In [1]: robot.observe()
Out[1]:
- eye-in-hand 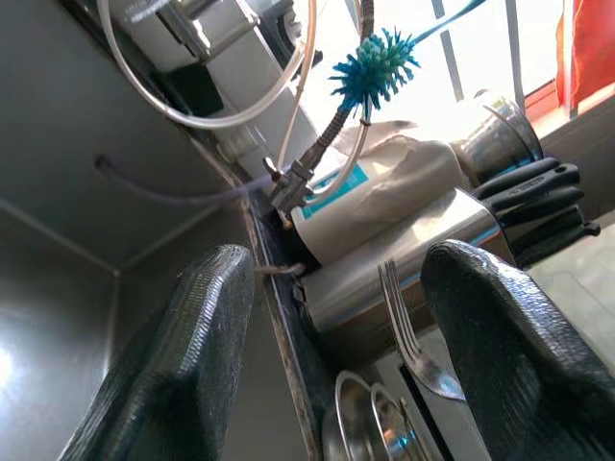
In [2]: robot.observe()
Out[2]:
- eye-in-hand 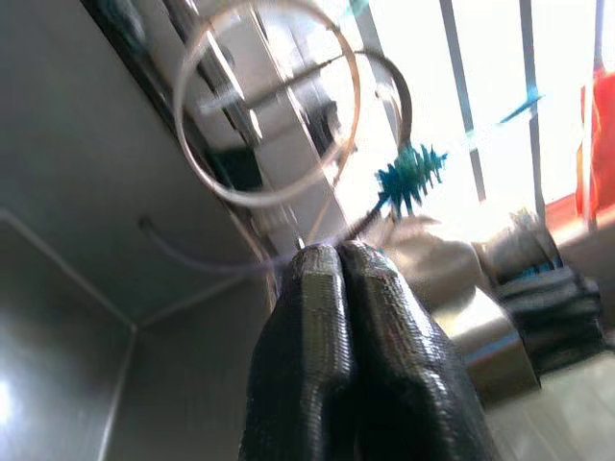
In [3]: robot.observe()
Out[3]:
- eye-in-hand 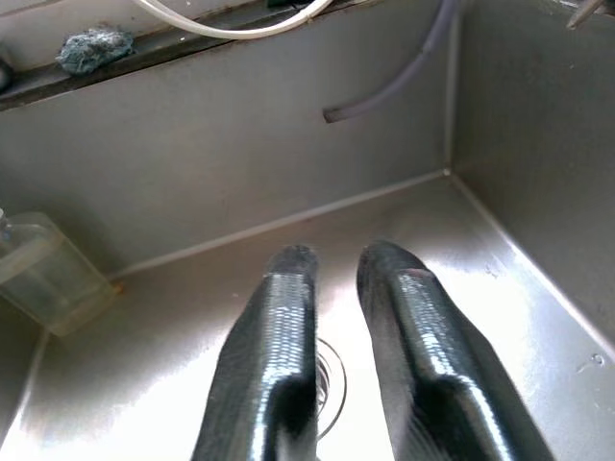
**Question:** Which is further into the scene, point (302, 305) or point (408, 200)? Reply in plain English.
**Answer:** Comparing point (408, 200) and point (302, 305), the more distant object is point (408, 200).

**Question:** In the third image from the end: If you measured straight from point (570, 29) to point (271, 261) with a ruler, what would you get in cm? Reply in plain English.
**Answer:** Point (570, 29) and point (271, 261) are 56.5 centimetres apart.

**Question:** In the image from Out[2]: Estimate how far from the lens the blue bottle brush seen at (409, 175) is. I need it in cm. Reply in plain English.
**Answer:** By my estimate, the blue bottle brush seen at (409, 175) is 37.5 centimetres from the camera.

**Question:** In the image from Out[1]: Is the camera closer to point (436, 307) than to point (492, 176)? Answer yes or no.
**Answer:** Yes

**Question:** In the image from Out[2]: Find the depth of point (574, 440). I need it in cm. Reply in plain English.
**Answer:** Seen from the camera, point (574, 440) lies at a depth of 60.1 centimetres.

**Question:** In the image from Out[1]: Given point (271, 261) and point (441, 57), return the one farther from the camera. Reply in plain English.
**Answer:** Seen from the camera, of point (271, 261) and point (441, 57) the further one is point (441, 57).

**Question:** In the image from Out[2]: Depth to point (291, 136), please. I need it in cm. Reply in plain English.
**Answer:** Measured from the camera, point (291, 136) is 51.1 centimetres away.

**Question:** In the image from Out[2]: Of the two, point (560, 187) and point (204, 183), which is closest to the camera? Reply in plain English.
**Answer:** For point (560, 187) versus point (204, 183), closer to the camera is point (204, 183).

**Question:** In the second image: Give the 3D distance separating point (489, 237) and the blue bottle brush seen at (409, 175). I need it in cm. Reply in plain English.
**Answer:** In the real scene, point (489, 237) and the blue bottle brush seen at (409, 175) are separated by 25.2 centimetres, point to point.

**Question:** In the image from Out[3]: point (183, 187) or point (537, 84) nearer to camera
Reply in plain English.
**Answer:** In the comparison between point (183, 187) and point (537, 84), the closer to the camera is point (537, 84).

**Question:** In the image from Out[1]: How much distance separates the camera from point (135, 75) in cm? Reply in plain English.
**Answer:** The distance from the camera to point (135, 75) is 39.9 centimetres.

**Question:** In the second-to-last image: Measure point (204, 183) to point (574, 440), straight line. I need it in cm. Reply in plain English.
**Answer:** From point (204, 183) to point (574, 440) it is 68.8 centimetres.

